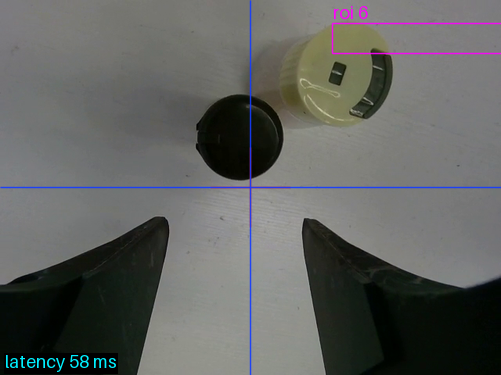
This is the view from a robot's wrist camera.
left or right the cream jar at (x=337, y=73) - right
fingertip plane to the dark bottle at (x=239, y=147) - 2.6 cm
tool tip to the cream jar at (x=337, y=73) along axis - 4.9 cm
